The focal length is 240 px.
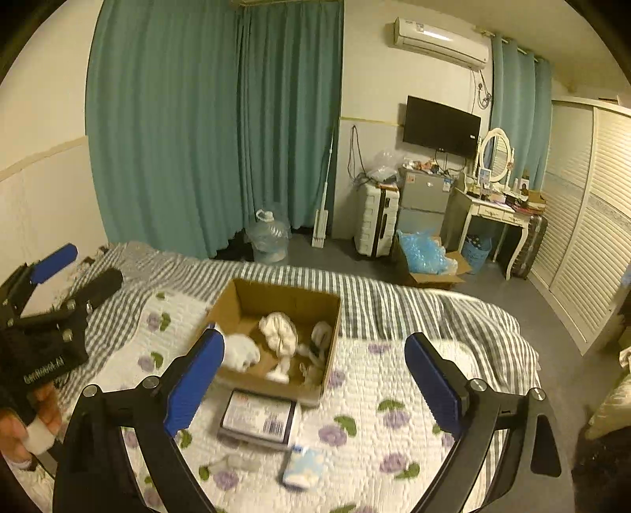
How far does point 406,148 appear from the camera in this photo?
5.904ft

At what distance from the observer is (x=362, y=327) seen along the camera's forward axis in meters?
0.504

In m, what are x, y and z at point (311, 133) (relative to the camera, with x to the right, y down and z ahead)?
(-0.028, -1.157, 1.918)

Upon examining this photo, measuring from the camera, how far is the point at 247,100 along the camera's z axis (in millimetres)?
1727

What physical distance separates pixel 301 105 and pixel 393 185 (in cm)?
104.6

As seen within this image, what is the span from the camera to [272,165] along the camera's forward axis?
6.837 feet

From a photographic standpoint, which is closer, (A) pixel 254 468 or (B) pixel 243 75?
(A) pixel 254 468

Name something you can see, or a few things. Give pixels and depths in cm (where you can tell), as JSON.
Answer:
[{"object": "labelled flat package", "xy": [258, 419], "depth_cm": 30.6}, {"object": "small pale packet", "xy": [304, 468], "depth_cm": 26.4}, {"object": "cardboard box", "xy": [330, 336]}, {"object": "white soft bundles", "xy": [278, 330], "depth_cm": 45.1}, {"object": "floral quilt", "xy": [394, 379], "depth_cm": 39.9}]

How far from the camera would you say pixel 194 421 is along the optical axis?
13.20 inches

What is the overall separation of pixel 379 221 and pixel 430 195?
17.78 inches

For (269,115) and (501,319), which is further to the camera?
(269,115)

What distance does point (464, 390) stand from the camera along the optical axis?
0.218 feet

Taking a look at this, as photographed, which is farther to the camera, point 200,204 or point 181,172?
point 200,204

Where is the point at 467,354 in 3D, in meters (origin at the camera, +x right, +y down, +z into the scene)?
(0.305, 0.178, 0.394)

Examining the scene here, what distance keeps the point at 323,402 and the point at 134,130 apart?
1300mm

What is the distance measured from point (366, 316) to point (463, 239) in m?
1.684

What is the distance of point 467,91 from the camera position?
1.416 m

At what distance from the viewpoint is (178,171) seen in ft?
4.007
